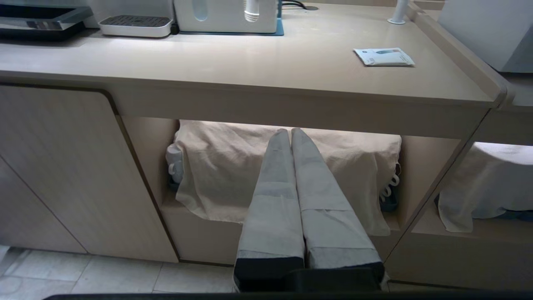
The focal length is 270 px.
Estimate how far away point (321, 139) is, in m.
0.904
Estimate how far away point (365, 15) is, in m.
0.959
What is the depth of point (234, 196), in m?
0.940
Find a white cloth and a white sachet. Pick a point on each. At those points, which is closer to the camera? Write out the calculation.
White cloth: at (489, 188), depth ≈ 84.3 cm
White sachet: at (389, 56), depth ≈ 67.7 cm
Comparison: 67.7 < 84.3
Answer: white sachet
